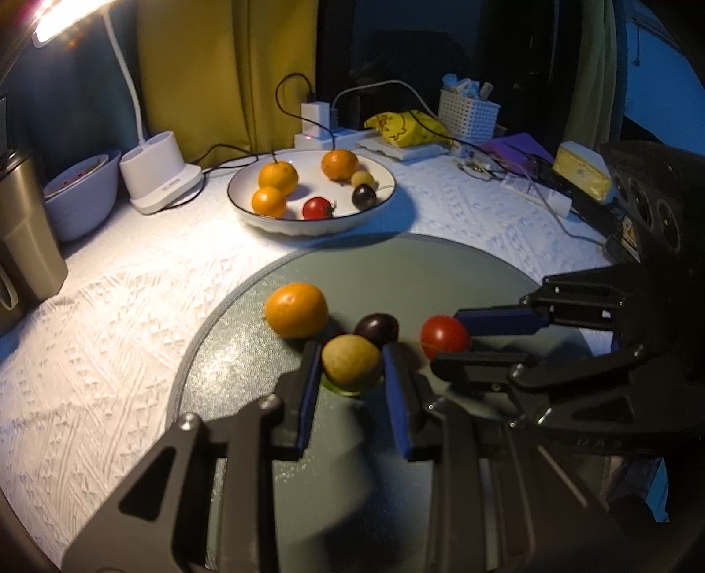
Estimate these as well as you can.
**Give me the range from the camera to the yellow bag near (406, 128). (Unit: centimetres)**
Approx. 36 centimetres

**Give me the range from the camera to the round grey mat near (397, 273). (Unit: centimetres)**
Approx. 21 centimetres

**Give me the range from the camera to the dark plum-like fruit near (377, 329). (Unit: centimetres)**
Approx. 14 centimetres

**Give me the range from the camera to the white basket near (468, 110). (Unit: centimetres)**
Approx. 39 centimetres

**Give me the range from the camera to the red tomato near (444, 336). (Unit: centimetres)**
Approx. 14 centimetres

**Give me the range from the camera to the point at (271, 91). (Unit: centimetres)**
Approx. 32 centimetres

